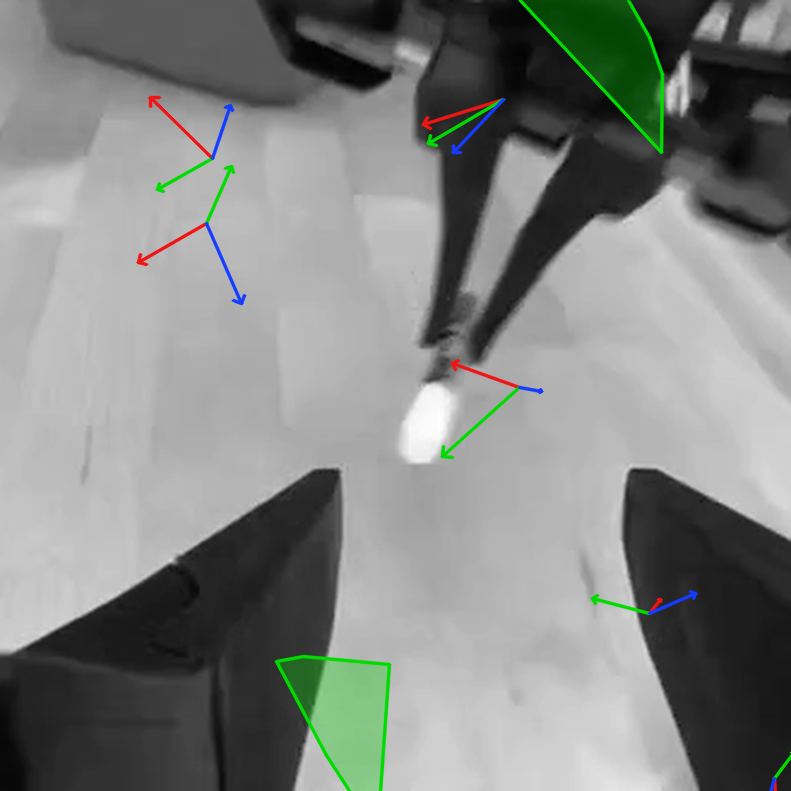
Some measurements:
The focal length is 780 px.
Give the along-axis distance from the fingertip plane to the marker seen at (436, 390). 108mm
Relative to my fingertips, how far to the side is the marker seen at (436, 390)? 5mm to the left
